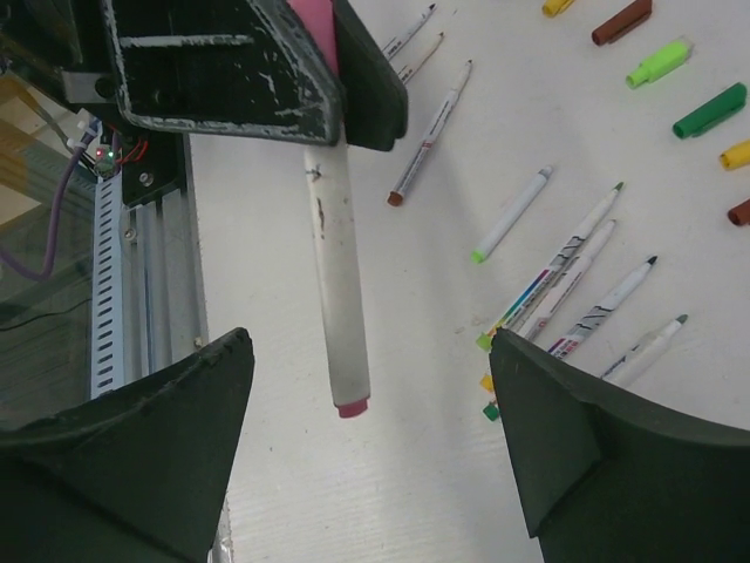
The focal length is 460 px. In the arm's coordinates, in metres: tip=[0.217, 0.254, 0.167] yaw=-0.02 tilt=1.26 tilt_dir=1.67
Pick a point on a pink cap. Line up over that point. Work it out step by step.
Pink cap: at (347, 411)
Where the gripper would land: (372, 338)
Offset right in the picture ~ -0.010 m
Offset up in the picture ~ -0.022 m
Picture right, in the arm's axes = (cos(yaw), sin(yaw)) = (cos(-0.02), sin(-0.02)) = (1.000, -0.020)
Picture up, in the arm's axes = (-sin(yaw), cos(yaw)) = (0.020, 1.000)
Move = offset right * picture right + offset up * picture up = -0.010 * (1.000, -0.020) + (-0.022) * (0.020, 1.000) = (-0.010, -0.022) m
Target = tip + move = (0.217, 0.254) + (-0.010, -0.022) = (0.207, 0.232) m
Length of the move = sqrt((-0.010)**2 + (-0.022)**2) = 0.024 m
Lined up to begin with (within 0.02 m)? 0.024 >= 0.02, so no
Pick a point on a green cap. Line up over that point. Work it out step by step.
Green cap: at (715, 112)
Where the gripper would land: (372, 338)
Offset right in the picture ~ 0.169 m
Offset up in the picture ~ 0.158 m
Picture right, in the arm's axes = (cos(yaw), sin(yaw)) = (cos(-0.02), sin(-0.02)) = (1.000, -0.020)
Picture up, in the arm's axes = (-sin(yaw), cos(yaw)) = (0.020, 1.000)
Move = offset right * picture right + offset up * picture up = 0.169 * (1.000, -0.020) + 0.158 * (0.020, 1.000) = (0.172, 0.155) m
Target = tip + move = (0.217, 0.254) + (0.172, 0.155) = (0.389, 0.409) m
Length of the move = sqrt(0.172**2 + 0.155**2) = 0.232 m
Lined up to begin with (within 0.02 m)? 0.232 >= 0.02, so no
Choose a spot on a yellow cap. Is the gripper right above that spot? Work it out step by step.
Yellow cap: at (733, 155)
Where the gripper would land: (372, 338)
Offset right in the picture ~ 0.171 m
Offset up in the picture ~ 0.126 m
Picture right, in the arm's axes = (cos(yaw), sin(yaw)) = (cos(-0.02), sin(-0.02)) = (1.000, -0.020)
Picture up, in the arm's axes = (-sin(yaw), cos(yaw)) = (0.020, 1.000)
Move = offset right * picture right + offset up * picture up = 0.171 * (1.000, -0.020) + 0.126 * (0.020, 1.000) = (0.174, 0.123) m
Target = tip + move = (0.217, 0.254) + (0.174, 0.123) = (0.391, 0.377) m
Length of the move = sqrt(0.174**2 + 0.123**2) = 0.213 m
Lined up (within 0.02 m)? 0.213 >= 0.02, so no
